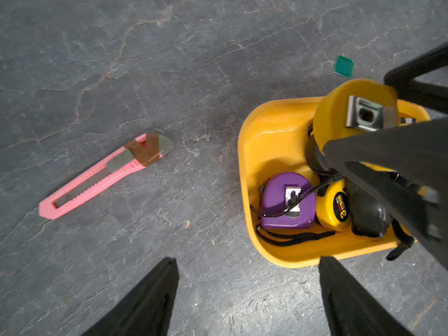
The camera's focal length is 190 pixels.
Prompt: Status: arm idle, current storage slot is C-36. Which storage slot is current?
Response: C-36

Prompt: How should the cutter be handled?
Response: Grip the handle, avoid the blade end

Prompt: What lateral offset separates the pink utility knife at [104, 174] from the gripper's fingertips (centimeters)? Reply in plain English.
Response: Lining my fingers up with the pink utility knife at [104, 174] takes a sideways move of 16.3cm left.

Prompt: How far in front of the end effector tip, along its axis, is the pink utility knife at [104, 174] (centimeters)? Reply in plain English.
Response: Measured along the approach axis, the fingertips are short of the pink utility knife at [104, 174] by 12.9cm.

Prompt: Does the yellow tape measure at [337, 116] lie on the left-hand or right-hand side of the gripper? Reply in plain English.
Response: In the photo, the yellow tape measure at [337, 116] is found to the right of the gripper.

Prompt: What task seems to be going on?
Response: The gripper is putting a tape measure into a container or taking it out.

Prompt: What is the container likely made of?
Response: Yellow plastic

